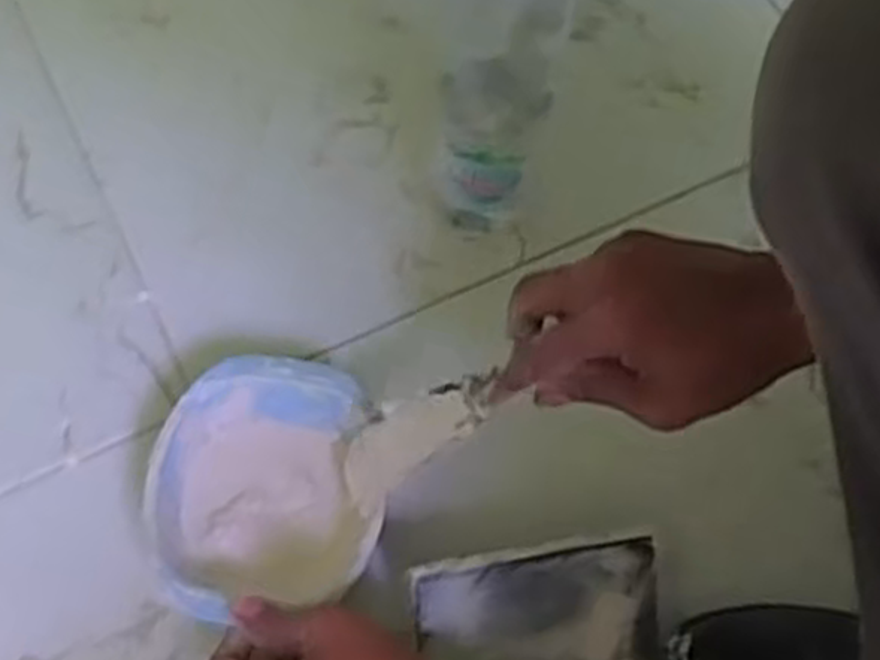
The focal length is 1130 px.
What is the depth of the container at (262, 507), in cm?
62.0
